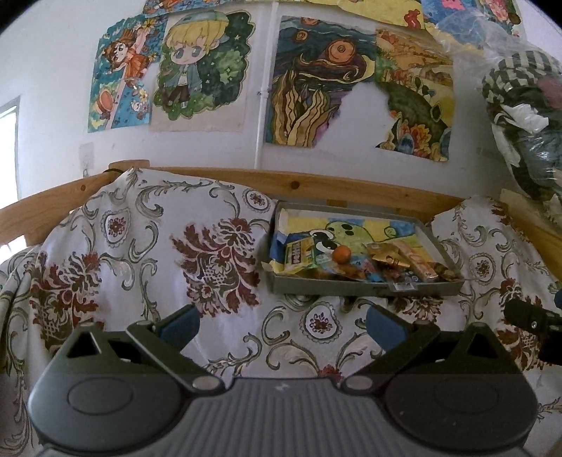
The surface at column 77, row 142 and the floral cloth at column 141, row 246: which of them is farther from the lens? surface at column 77, row 142
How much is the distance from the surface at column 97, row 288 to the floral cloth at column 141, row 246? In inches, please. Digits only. 3.6
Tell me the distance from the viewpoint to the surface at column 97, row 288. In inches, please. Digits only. 10.4
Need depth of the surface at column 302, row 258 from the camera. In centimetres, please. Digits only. 43.3
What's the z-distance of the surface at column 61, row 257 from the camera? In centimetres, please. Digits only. 25.9
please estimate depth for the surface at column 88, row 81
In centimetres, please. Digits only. 52.1
